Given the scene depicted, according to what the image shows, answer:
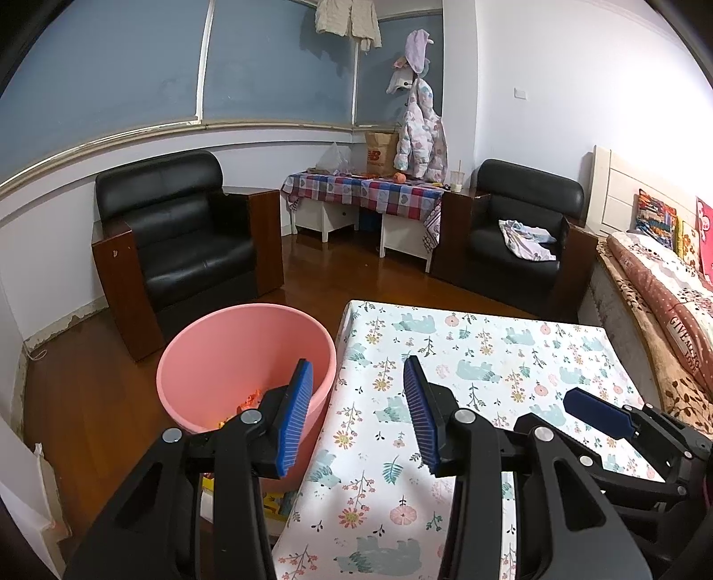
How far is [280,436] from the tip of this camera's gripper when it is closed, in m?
0.063

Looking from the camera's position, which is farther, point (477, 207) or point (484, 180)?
point (484, 180)

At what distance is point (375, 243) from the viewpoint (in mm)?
2144

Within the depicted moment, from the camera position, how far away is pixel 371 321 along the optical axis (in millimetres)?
417

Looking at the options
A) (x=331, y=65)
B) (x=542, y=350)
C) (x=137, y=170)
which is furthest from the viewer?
(x=331, y=65)

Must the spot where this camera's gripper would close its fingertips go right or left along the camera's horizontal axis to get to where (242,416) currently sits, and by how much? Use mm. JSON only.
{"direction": "left", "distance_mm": 37}

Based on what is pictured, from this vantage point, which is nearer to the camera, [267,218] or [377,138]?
[267,218]

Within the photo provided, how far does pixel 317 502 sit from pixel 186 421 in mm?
142

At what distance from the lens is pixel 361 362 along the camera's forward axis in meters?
0.343

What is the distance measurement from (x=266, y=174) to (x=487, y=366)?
2031mm

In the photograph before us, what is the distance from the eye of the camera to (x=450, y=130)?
67.68 inches

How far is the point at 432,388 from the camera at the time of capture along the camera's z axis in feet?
0.306

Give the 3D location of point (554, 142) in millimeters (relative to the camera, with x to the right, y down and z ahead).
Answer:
(1403, -1081, 1361)

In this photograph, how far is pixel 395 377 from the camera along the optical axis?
0.328 m

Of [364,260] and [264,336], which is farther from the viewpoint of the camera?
[364,260]

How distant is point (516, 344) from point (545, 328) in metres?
0.086

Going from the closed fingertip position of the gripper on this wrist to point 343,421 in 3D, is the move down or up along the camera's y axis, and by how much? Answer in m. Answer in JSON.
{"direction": "down", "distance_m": 0.097}

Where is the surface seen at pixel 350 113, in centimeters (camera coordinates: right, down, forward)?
(-7.7, -177.6, 228.3)

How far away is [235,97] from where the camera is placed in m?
1.369

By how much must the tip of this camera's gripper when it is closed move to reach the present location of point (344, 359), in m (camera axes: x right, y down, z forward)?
(-0.017, 0.048, 0.210)

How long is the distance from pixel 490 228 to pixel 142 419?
1.883 m

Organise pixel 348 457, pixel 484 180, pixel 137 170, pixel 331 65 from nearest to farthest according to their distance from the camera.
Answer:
1. pixel 348 457
2. pixel 137 170
3. pixel 484 180
4. pixel 331 65

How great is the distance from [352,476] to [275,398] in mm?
178

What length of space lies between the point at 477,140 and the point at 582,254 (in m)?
1.175

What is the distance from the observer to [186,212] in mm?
1232

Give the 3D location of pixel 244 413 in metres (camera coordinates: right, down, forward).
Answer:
(-0.037, 0.039, 0.079)

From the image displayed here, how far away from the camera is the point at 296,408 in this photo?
90 millimetres
